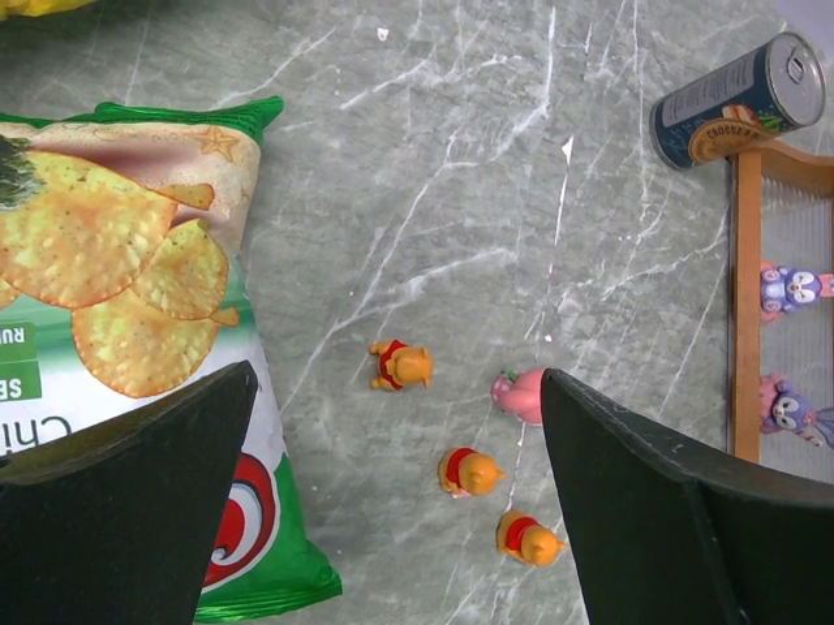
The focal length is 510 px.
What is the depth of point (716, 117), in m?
0.416
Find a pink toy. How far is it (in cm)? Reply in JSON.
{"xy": [516, 391], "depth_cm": 34.2}
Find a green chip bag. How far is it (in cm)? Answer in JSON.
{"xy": [125, 305], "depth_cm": 20.3}
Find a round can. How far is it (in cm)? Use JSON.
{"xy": [765, 94], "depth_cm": 38.1}
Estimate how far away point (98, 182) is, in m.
0.205
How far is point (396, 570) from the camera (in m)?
0.337
